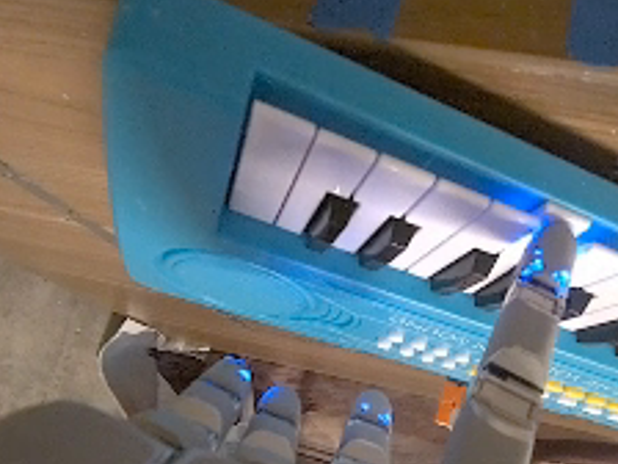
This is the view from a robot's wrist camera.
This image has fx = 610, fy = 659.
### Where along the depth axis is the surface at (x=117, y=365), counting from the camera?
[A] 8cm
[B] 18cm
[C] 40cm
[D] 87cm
[D] 87cm

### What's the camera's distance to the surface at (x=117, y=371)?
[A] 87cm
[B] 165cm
[A] 87cm

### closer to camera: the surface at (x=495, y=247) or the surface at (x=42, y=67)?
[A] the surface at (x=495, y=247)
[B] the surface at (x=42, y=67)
[A] the surface at (x=495, y=247)

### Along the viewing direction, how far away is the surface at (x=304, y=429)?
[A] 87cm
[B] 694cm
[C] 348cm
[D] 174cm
[A] 87cm

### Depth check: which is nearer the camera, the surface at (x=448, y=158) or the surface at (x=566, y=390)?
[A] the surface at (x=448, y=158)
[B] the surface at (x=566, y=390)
[A] the surface at (x=448, y=158)

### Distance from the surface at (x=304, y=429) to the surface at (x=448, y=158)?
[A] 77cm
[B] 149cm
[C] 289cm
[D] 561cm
[A] 77cm

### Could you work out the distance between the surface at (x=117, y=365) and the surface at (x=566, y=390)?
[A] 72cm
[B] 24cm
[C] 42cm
[A] 72cm

